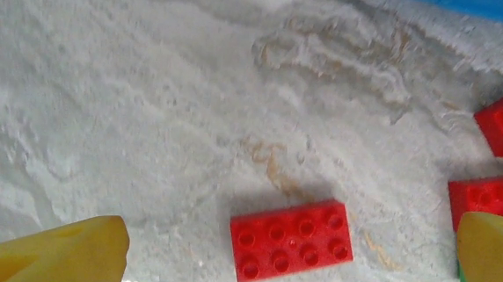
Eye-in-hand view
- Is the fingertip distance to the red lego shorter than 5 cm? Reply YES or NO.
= NO.
